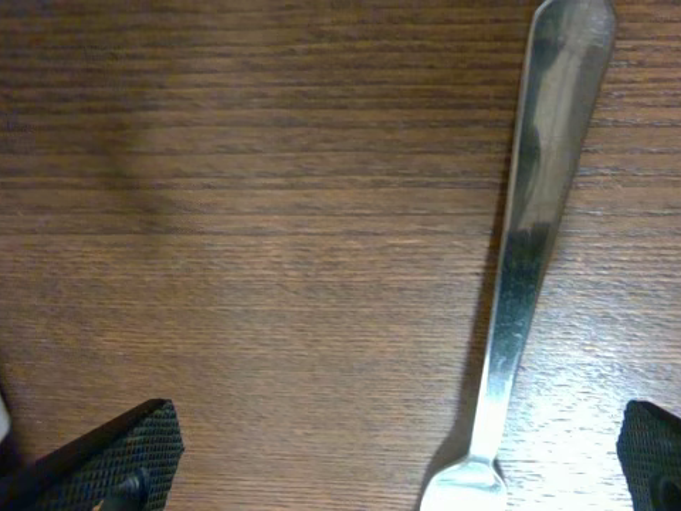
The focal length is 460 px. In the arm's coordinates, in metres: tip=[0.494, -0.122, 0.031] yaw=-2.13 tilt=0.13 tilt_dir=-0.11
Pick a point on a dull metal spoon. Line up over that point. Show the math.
Dull metal spoon: at (573, 23)
Where the gripper would land: (402, 335)
Gap right in the image ≈ 0.037 m
Gap up in the image ≈ 0.080 m
Image right, in the arm's axes = (cos(yaw), sin(yaw)) = (cos(-2.13), sin(-2.13)) = (-0.531, -0.848)
Image up, in the arm's axes = (-sin(yaw), cos(yaw)) = (0.848, -0.531)
Move = gap right × image right + gap up × image up = 0.037 × (-0.531, -0.848) + 0.080 × (0.848, -0.531) = (0.048, -0.074) m
Target = tip + move = (0.494, -0.122) + (0.048, -0.074) = (0.542, -0.196) m
Length of the move = √(0.048² + (-0.074)²) = 0.088 m
Lined up before moving (within 0.02 m)? 0.088 ≥ 0.02, so no
